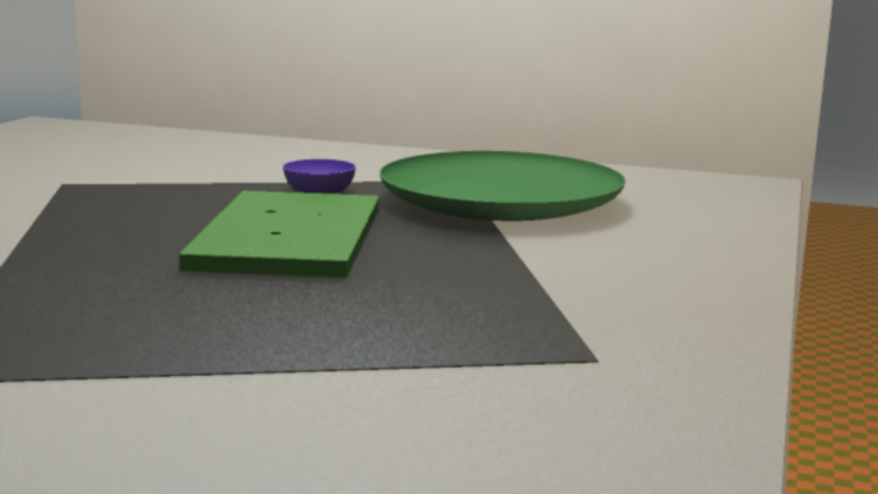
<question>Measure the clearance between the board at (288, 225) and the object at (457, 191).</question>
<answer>1 cm.</answer>
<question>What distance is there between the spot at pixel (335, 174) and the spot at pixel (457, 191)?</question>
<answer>11 cm.</answer>
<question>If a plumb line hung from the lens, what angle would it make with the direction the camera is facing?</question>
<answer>74°.</answer>
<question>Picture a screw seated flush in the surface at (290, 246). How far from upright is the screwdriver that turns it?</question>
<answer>0°.</answer>
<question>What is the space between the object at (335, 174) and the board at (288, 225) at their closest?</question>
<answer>3 cm.</answer>
